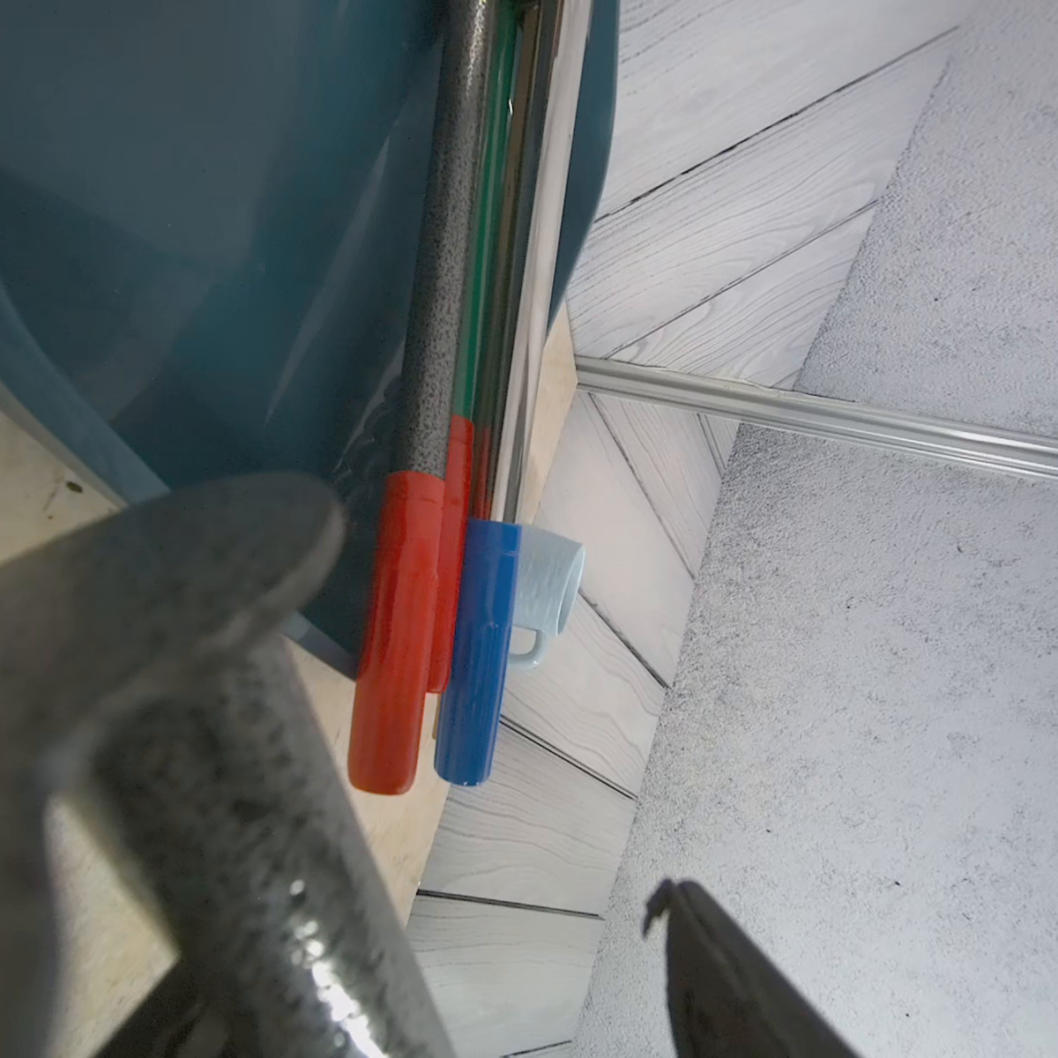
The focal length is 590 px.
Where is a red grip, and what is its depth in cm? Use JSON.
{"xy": [391, 692], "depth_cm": 20.1}
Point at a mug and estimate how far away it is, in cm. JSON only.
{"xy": [549, 560], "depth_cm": 54.4}
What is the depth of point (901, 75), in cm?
36.8
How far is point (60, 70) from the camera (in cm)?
14.3
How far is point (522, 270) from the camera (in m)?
0.235
